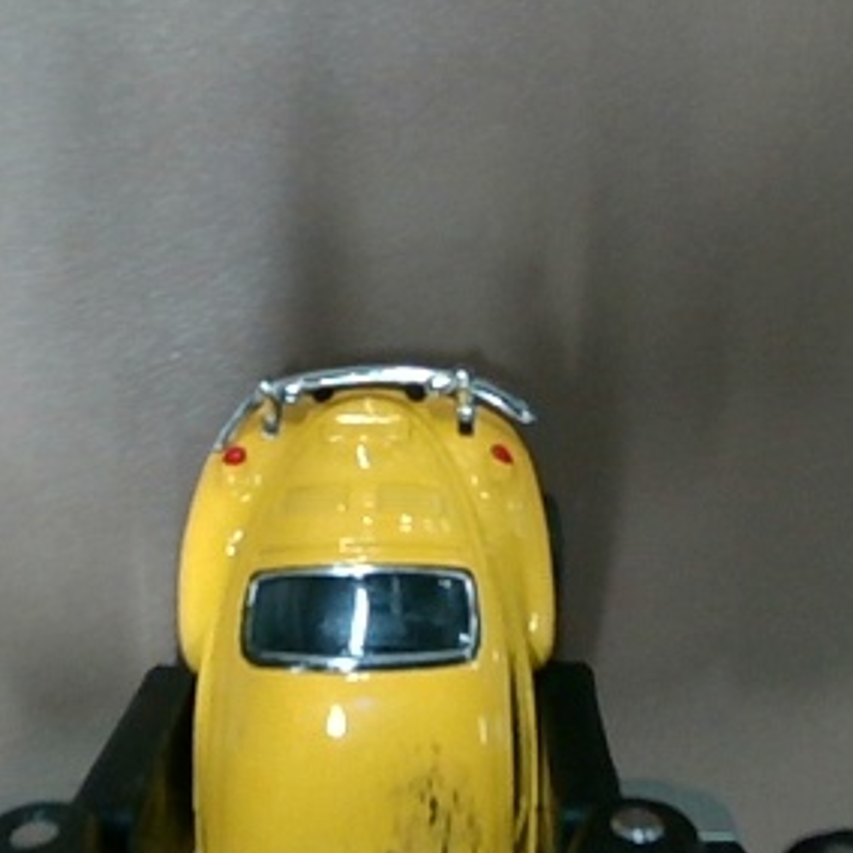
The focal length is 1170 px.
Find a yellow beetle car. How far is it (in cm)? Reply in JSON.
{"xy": [364, 587], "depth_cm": 12.7}
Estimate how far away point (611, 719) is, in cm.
16.4
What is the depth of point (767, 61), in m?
0.155
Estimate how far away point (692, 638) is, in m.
0.163
